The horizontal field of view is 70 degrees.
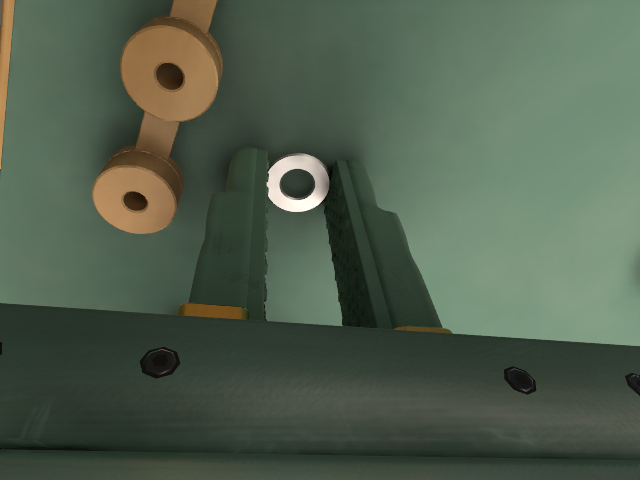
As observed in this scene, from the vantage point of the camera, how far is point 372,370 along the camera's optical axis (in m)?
0.063

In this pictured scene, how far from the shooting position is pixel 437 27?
127 millimetres

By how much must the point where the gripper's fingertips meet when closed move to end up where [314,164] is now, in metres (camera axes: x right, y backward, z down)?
(0.006, 0.006, -0.005)

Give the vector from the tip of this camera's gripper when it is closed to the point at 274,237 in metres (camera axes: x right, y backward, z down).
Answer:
(-0.009, -0.014, 0.019)

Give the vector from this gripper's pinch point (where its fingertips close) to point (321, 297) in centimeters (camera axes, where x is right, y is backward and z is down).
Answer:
(0.8, -3.3, 4.3)

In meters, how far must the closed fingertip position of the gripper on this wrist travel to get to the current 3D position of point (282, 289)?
0.049

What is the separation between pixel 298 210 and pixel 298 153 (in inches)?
0.82

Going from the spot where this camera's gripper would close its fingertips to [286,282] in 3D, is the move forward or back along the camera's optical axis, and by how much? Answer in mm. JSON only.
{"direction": "forward", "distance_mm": 27}

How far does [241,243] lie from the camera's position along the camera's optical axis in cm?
10.1

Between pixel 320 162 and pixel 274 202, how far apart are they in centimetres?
2.1

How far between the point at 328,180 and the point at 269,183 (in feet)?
0.063

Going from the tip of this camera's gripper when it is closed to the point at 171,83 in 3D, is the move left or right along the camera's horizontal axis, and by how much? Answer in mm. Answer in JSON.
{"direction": "left", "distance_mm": 32}

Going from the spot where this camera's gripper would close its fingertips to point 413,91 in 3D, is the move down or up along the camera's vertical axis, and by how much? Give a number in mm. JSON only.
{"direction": "up", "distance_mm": 25}

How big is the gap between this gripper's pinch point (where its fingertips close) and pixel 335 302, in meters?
0.059

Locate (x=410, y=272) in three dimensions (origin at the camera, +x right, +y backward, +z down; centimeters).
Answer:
(2.1, -10.4, 0.7)

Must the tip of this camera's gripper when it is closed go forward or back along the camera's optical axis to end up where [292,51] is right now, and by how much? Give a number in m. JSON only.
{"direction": "back", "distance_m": 0.024}

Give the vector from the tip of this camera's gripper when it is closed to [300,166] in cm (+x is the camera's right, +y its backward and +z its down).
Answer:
(0.1, 0.6, -0.4)

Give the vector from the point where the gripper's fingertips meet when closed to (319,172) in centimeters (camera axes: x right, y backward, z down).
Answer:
(0.7, 0.4, -0.2)

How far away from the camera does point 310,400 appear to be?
2.26 inches

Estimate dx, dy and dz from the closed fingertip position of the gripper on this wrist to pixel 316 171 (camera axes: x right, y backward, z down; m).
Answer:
(0.006, 0.004, -0.003)
